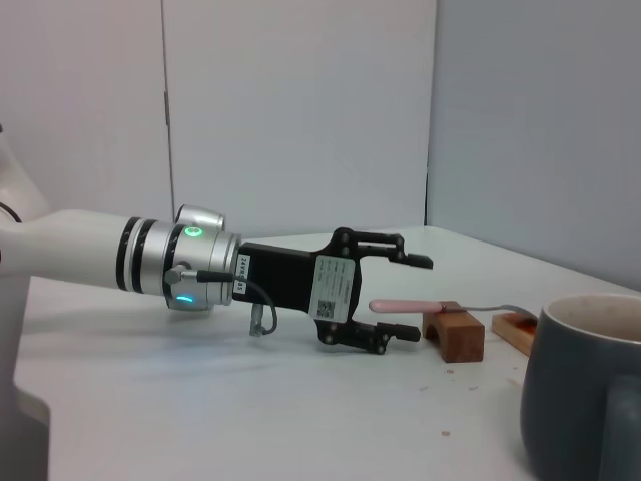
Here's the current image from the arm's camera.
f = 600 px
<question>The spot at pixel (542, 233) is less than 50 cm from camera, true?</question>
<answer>no</answer>
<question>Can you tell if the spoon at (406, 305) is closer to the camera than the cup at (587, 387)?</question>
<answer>no</answer>
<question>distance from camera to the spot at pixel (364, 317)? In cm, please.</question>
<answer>56.5 cm</answer>
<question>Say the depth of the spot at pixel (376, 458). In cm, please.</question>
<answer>33.6 cm</answer>
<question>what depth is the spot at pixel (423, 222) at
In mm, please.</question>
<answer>1013 mm</answer>
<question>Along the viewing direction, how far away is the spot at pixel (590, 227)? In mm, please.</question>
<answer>718 mm</answer>
